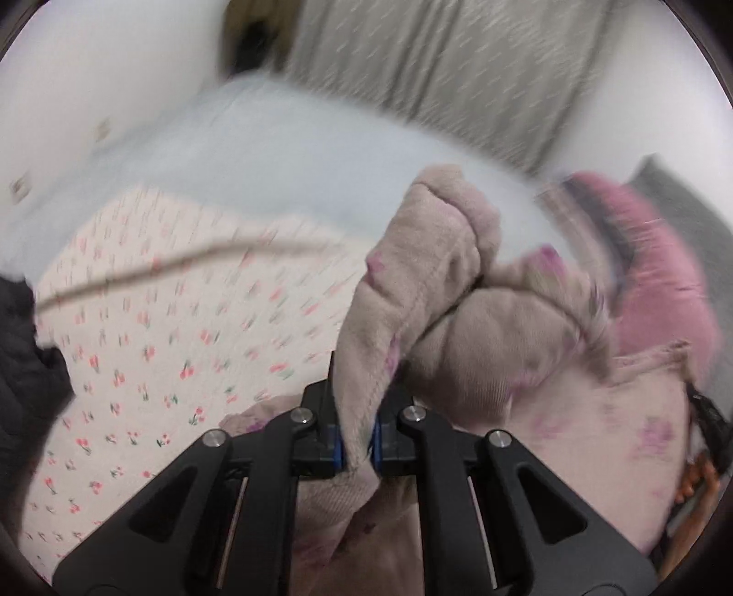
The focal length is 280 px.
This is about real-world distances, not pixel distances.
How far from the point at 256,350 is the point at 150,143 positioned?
1.851 ft

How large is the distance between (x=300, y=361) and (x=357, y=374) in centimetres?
19.3

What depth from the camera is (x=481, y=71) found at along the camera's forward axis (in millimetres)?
1442

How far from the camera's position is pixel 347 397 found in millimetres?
80

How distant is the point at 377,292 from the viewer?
0.095 metres

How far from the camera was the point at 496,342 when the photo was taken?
10.3 centimetres

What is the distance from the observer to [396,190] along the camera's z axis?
0.564m

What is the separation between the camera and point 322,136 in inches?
26.29

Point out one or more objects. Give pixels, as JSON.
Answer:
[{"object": "padded robe", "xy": [481, 367]}]

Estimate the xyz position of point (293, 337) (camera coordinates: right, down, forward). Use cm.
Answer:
(-6.3, 4.8, 27.8)

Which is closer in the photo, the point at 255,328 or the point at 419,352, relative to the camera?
the point at 419,352

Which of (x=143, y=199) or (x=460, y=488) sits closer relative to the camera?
(x=460, y=488)

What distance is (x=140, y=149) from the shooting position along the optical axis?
0.424 meters

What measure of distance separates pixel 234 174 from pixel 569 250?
3.227 ft

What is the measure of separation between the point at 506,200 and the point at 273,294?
31.81 inches

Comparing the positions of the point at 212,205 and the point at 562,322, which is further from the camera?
the point at 212,205

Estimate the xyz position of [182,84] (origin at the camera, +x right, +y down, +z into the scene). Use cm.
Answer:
(-106.1, -125.7, 113.7)

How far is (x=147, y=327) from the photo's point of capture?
0.229m
